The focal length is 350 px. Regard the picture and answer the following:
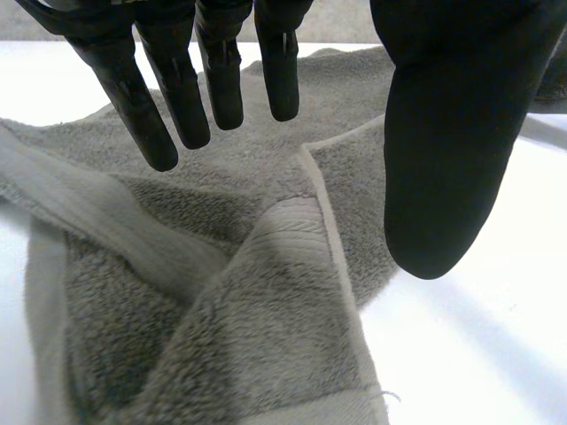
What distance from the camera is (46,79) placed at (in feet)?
1.558

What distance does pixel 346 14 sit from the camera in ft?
2.607

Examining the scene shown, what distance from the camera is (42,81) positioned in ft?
1.530

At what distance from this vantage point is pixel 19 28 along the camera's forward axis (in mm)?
588

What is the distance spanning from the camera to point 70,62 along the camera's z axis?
1.747ft

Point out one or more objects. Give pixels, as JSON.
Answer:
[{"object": "towel", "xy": [267, 292]}]
